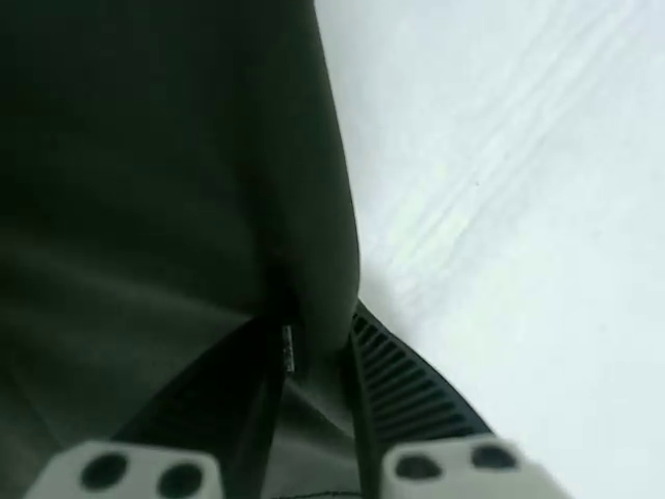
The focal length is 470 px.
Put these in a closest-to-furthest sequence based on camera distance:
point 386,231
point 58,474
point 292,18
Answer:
1. point 58,474
2. point 292,18
3. point 386,231

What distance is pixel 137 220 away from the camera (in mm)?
130

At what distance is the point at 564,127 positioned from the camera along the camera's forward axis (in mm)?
132

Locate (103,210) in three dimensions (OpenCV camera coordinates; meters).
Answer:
(-0.065, -0.011, 0.128)

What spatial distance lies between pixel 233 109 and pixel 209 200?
26mm

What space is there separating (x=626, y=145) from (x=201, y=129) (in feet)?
0.388

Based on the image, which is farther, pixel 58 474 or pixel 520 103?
pixel 520 103

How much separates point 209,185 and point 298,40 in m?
0.044

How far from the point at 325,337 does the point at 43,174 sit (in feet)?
0.281

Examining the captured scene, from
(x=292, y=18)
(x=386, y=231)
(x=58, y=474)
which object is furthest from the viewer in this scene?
(x=386, y=231)

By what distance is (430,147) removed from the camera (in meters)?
0.133

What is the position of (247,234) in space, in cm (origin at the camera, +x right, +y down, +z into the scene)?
(-2.7, -0.4, 13.3)

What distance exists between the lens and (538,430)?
0.173m

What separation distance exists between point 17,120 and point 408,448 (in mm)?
118

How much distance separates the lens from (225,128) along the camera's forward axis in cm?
12.1

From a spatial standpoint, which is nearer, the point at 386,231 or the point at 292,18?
the point at 292,18

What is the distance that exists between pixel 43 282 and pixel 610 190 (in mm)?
168

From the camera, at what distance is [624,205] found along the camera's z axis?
0.142 metres

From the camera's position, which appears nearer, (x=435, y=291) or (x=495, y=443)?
(x=495, y=443)

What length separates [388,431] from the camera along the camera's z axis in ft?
0.283

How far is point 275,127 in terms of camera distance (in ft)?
0.397

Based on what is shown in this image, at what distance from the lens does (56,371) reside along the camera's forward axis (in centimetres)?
14.8

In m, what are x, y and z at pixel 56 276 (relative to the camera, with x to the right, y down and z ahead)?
(-0.082, 0.007, 0.134)
